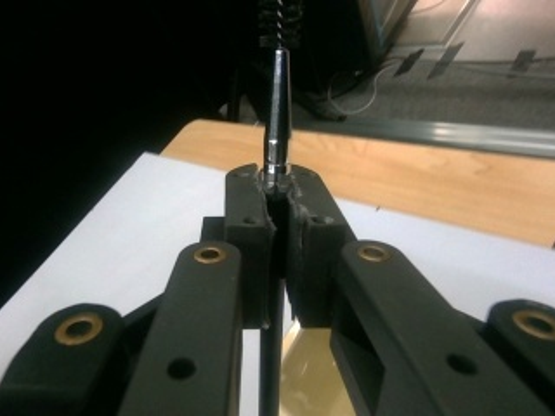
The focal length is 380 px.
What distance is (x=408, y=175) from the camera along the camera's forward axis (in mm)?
393

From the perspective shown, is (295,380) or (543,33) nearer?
(295,380)

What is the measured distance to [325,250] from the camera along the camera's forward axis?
0.283 ft

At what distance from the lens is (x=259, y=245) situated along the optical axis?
8.5 centimetres

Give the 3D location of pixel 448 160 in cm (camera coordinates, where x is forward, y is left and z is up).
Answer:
(38.7, -16.7, 4.7)

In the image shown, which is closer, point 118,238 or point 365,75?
point 118,238

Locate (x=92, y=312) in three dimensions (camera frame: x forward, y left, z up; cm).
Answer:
(6.2, 3.2, -1.8)

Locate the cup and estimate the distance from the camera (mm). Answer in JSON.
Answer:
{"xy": [309, 371], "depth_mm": 207}

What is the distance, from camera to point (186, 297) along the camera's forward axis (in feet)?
0.209

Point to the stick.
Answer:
(276,111)

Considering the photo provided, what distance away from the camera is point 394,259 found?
0.257 feet

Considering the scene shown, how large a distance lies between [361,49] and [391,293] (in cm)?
160.2

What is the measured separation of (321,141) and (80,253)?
1.148 ft

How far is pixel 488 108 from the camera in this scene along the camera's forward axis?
129.7cm

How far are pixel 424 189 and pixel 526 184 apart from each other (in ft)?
0.261

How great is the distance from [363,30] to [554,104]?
661mm

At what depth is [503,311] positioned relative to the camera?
0.068 meters

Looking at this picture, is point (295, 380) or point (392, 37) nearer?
point (295, 380)

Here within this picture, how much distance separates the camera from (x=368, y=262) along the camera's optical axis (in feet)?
0.251
